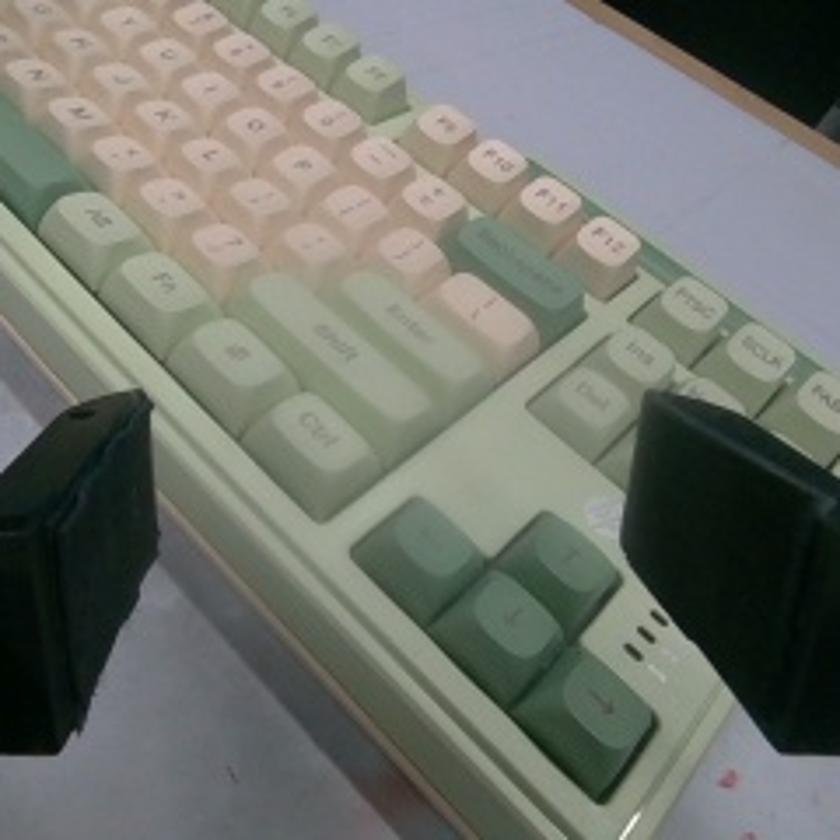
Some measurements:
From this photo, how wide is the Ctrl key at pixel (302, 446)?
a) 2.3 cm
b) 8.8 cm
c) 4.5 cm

a

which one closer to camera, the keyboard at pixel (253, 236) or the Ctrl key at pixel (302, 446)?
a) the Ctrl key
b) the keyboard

a

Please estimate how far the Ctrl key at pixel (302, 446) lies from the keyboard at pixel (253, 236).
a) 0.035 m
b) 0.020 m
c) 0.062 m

c

